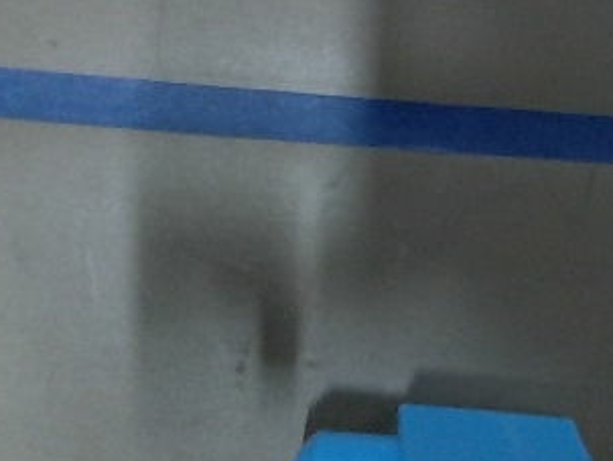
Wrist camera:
**Question:** What depth would a depth sensor at the camera report for the spot at 151,120?
**Answer:** 19.1cm.

**Question:** Say the depth of the spot at 573,185.
**Answer:** 18.7cm.

**Question:** What distance separates the spot at 181,110 from the camera?
**Answer:** 19.0cm.

**Question:** What's the distance to the spot at 252,236 from the camera position?
**Answer:** 19.4cm.

**Question:** What's the distance to the spot at 425,287 from the camera position?
**Answer:** 19.4cm.

**Question:** From the camera, how far is the spot at 599,260?
**Answer:** 19.0cm.

